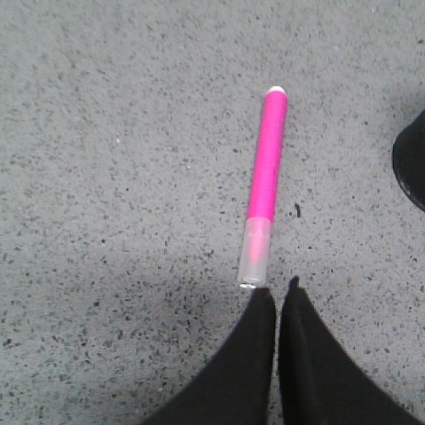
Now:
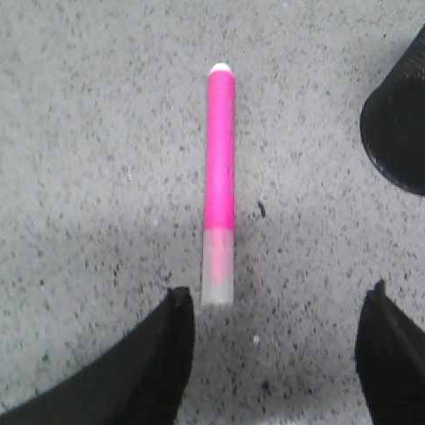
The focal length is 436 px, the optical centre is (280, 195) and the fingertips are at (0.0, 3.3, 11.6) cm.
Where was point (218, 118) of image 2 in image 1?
[270, 129]
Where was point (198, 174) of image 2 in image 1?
[246, 173]
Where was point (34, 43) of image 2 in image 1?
[124, 52]
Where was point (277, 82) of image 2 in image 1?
[322, 108]
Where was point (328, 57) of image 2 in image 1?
[369, 94]
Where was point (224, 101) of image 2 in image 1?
[277, 116]
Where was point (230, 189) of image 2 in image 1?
[273, 188]
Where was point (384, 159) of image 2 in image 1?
[411, 184]
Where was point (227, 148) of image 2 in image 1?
[275, 154]
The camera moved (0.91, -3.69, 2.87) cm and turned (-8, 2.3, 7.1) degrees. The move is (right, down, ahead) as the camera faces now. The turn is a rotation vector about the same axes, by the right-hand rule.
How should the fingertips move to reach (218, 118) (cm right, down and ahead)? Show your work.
Match in image 1: (270, 129)
Lens distortion: small
With the camera's turn undone = (270, 129) rotated by (8, -2.3, -7.1) degrees = (240, 68)
Parallax in y = 68 − 118 = -50 px
Pixels from centre = 68 − 195 = -127 px
Depth = (focal length × move down − pixels from centre × move ahead) ÷ parallax = (436 × (-3.69) − (-127) × 2.87) ÷ (-50) = (-1608.84 − (-364.49)) ÷ (-50) = -1244.35 ÷ (-50) = 24.9 cm
Right of the camera = (x − centre x) × depth ÷ focal length = (218 − 280) × 24.9 ÷ 436 = -3.5 cm
Down from the camera = (y − centre y) × depth ÷ focal length = (118 − 195) × 24.9 ÷ 436 = -4.4 cm
From the fingertips = (right, down, depth) − fingertips = (-3.5, -4.4, 24.9) − (0.0, 3.3, 11.6) = (-3.5, -7.7, 13.3) cm
Between the fingers? no
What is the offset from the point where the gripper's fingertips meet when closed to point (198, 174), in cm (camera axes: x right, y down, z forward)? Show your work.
Match in image 1: (246, 173)
Lens distortion: small
With the camera's turn undone = (246, 173) rotated by (8, -2.3, -7.1) degrees = (221, 117)
Parallax in y = 117 − 174 = -57 px
Pixels from centre = 117 − 195 = -78 px
Depth = (focal length × move down − pixels from centre × move ahead) ÷ parallax = (436 × (-3.69) − (-78) × 2.87) ÷ (-57) = (-1608.84 − (-223.86)) ÷ (-57) = -1384.98 ÷ (-57) = 24.3 cm
Right of the camera = (x − centre x) × depth ÷ focal length = (198 − 280) × 24.3 ÷ 436 = -4.6 cm
Down from the camera = (y − centre y) × depth ÷ focal length = (174 − 195) × 24.3 ÷ 436 = -1.2 cm
From the fingertips = (right, down, depth) − fingertips = (-4.6, -1.2, 24.3) − (0.0, 3.3, 11.6) = (-4.6, -4.5, 12.7) cm
Between the fingers? no
